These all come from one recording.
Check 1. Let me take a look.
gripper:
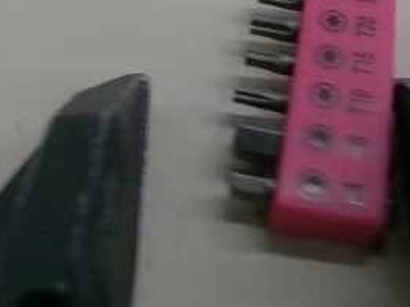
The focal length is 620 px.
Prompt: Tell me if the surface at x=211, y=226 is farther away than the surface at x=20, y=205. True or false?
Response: true

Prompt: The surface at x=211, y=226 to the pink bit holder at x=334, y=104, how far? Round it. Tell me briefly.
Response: About 3 centimeters, straight-line.

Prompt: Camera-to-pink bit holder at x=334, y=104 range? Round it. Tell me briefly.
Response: It's about 10 centimeters away.

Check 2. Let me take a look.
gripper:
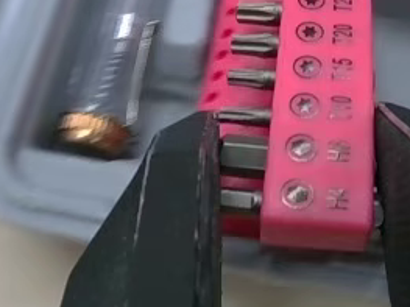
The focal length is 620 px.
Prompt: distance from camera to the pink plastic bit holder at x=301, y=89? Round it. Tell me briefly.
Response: 10 centimeters, roughly.

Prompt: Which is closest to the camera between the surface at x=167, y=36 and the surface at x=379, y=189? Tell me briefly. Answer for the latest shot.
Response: The surface at x=379, y=189, I think.

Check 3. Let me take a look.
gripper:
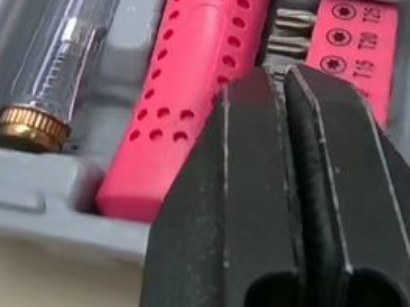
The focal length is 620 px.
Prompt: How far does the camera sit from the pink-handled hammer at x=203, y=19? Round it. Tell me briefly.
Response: That's 12 centimeters.

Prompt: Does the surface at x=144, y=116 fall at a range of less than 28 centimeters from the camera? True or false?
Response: true

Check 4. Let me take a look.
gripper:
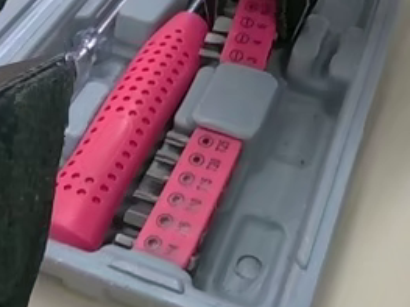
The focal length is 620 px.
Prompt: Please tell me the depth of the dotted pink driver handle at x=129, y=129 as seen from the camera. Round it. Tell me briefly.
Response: Around 19 centimeters.

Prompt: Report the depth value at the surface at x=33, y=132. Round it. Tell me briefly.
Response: It's roughly 8 centimeters from the lens.

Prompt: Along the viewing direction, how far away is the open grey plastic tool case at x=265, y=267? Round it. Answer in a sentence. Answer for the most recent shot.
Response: The camera is 18 centimeters from the open grey plastic tool case at x=265, y=267.

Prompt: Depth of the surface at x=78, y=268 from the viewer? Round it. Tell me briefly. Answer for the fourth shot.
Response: The surface at x=78, y=268 sits about 16 centimeters away.

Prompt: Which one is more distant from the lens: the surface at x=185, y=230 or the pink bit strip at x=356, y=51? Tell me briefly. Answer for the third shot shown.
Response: The pink bit strip at x=356, y=51, it's more distant.

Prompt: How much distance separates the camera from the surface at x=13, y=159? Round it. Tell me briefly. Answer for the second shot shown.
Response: The depth is 12 centimeters.

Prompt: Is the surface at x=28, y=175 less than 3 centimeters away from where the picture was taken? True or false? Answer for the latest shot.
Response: false

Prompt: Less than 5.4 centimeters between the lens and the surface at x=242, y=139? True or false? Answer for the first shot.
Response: false

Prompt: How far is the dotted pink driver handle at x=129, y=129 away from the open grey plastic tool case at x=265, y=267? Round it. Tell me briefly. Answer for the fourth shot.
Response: 6 centimeters

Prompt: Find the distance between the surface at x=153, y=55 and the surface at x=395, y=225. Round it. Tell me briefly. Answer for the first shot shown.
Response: They're about 5 centimeters apart.

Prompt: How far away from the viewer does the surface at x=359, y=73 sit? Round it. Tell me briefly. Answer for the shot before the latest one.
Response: 11 centimeters, roughly.

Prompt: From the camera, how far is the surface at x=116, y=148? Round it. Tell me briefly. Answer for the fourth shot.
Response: That's 19 centimeters.

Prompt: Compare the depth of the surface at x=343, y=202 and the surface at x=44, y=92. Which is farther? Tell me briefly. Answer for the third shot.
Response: Probably the surface at x=44, y=92.

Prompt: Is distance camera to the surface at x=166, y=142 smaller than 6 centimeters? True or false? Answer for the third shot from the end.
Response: false

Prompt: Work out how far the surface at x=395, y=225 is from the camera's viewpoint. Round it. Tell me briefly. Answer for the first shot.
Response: I'd estimate 9 centimeters.

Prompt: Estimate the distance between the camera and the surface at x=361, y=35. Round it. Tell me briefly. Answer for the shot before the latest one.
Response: Roughly 11 centimeters.

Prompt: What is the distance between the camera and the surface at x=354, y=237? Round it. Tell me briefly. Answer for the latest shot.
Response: The surface at x=354, y=237 sits about 20 centimeters away.

